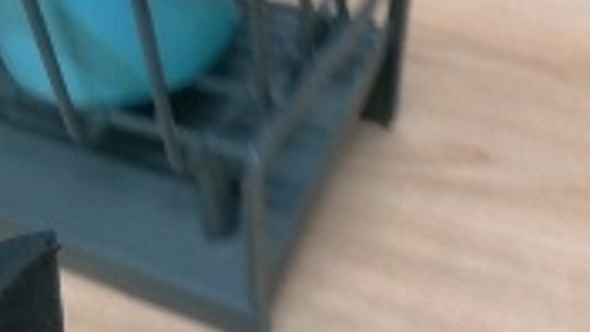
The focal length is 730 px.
Input: At what distance from the camera does the surface at column 380, row 65 appear (cm)? Roughly is fine. Reply in plain English.
Output: The picture puts the surface at column 380, row 65 at a depth of 23cm.
Input: Along the viewing direction, how far away is the surface at column 400, row 41 (cm)? Roughly is fine. Reply in plain English.
Output: The surface at column 400, row 41 sits 22cm from the camera.
Input: Could you estimate how far the surface at column 524, row 323 is from the camera (cm)? Roughly is fine. Reply in plain English.
Output: Seen from the camera, the surface at column 524, row 323 lies at a depth of 18cm.
Input: What distance separates the surface at column 511, row 28 from the camera (cm)? Roughly is fine. Reply in plain English.
Output: Measured from the camera, the surface at column 511, row 28 is 28cm away.
Input: How far is the surface at column 112, row 155 from me, looking through this camera (cm)? Roughly is fine. Reply in plain English.
Output: The depth of the surface at column 112, row 155 is 20cm.
Input: I need to know which of the surface at column 18, row 55 and the surface at column 330, row 216 is farther from the camera. Reply in plain English.
Output: Between the surface at column 330, row 216 and the surface at column 18, row 55, the one that lies farther from the camera is the surface at column 330, row 216.
Input: Roughly how far is the surface at column 524, row 323 from the surface at column 18, row 55 in the actual scene (cm)? Roughly is fine. Reply in plain English.
Output: Going straight from the surface at column 524, row 323 to the surface at column 18, row 55 covers 14cm.
